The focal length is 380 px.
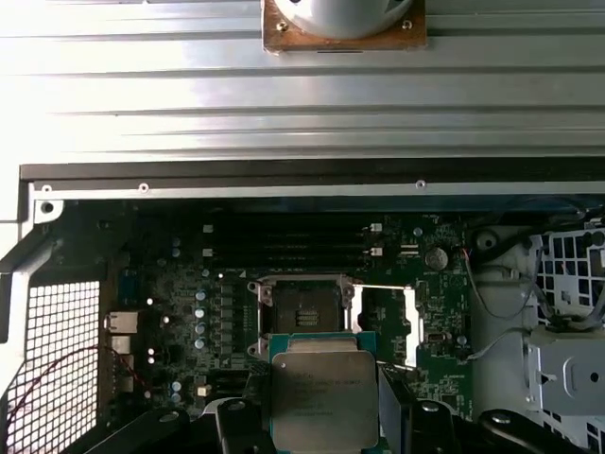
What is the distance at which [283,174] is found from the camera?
0.604ft

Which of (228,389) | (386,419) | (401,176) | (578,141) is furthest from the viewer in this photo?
(578,141)

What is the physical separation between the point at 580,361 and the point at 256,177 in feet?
0.782

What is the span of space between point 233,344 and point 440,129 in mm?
278

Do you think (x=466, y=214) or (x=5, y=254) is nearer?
(x=5, y=254)

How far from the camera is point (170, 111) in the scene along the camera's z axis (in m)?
0.363

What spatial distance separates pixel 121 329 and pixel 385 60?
1.120 feet

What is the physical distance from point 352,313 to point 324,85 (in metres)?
0.218

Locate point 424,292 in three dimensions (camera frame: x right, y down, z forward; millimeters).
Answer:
(106, 53, 326)

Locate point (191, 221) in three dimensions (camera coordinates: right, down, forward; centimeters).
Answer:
(-9.9, -0.9, 33.3)

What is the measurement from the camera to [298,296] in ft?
1.063

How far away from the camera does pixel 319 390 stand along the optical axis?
148 mm

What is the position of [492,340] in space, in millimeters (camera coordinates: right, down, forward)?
(171, 99, 336)

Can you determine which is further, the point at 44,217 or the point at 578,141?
the point at 578,141

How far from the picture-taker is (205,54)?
0.367 metres

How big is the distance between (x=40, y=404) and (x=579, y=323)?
0.363m

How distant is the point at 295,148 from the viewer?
0.360m

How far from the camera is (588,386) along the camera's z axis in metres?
0.239

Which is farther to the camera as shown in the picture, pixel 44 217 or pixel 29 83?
pixel 29 83

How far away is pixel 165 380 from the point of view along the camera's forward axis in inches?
12.61

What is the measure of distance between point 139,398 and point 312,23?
0.369 meters

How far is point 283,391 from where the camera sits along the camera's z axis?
0.148 meters

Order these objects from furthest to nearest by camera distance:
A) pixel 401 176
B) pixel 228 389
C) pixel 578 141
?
pixel 578 141, pixel 228 389, pixel 401 176
